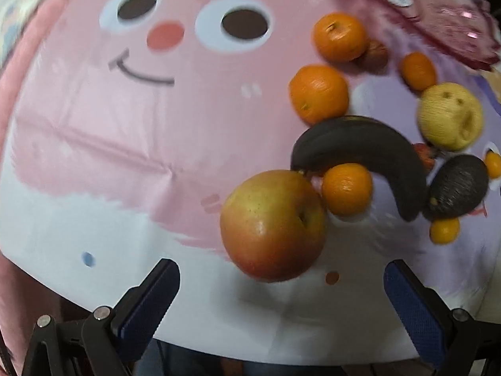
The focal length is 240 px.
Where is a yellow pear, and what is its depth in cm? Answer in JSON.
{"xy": [450, 116], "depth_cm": 15.8}
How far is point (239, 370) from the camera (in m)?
0.294
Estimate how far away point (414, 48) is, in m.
0.207
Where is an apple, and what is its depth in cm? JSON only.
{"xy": [273, 224], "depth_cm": 12.1}
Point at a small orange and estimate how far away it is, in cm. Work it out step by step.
Location: (347, 188)
Edge pixels: (343, 163), (350, 217)
Span in the image = sqrt((350 - 343)^2 + (217 - 163)^2) = 54 px
Real span ≈ 3.7 cm
Depth = focal length * real span / span in the image = 240 * 3.7 / 54 = 16.4 cm
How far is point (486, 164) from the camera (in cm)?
21.7
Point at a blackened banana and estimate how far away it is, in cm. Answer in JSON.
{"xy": [363, 154], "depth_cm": 16.0}
